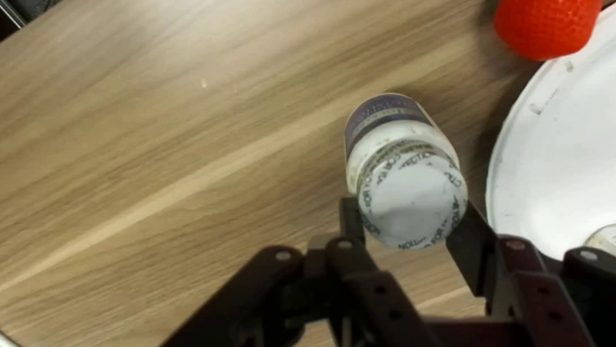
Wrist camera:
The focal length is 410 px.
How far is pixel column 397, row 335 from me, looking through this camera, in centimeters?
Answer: About 8.0 centimeters
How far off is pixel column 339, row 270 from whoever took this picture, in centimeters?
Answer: About 11.2 centimeters
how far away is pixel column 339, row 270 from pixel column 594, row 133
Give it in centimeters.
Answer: About 20.9 centimeters
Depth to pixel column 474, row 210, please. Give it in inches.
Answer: About 5.9 inches
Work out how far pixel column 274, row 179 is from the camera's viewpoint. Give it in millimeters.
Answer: About 268 millimeters
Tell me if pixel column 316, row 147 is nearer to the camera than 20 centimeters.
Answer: No
